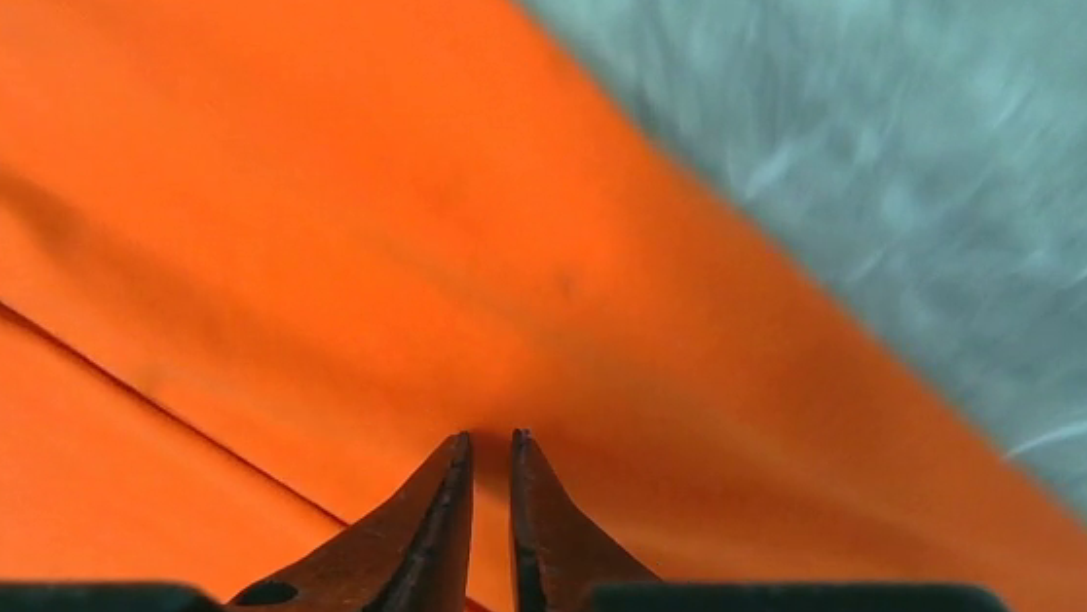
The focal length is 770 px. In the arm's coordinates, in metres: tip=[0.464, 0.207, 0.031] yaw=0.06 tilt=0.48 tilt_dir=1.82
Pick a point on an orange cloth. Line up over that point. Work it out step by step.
Orange cloth: at (256, 207)
Where the gripper would land: (495, 429)
Offset right in the image ~ -0.044 m
Offset up in the image ~ 0.046 m
Image right, in the arm's axes = (cos(yaw), sin(yaw)) = (cos(0.06), sin(0.06)) = (0.998, 0.060)
Image up, in the arm's axes = (-sin(yaw), cos(yaw)) = (-0.060, 0.998)
Move = offset right * image right + offset up * image up = -0.044 * (0.998, 0.060) + 0.046 * (-0.060, 0.998) = (-0.047, 0.043) m
Goal = tip + move = (0.464, 0.207) + (-0.047, 0.043) = (0.417, 0.250) m
Distance to move = sqrt((-0.047)**2 + 0.043**2) = 0.064 m
Lined up already (within 0.02 m)? 0.064 >= 0.02, so no
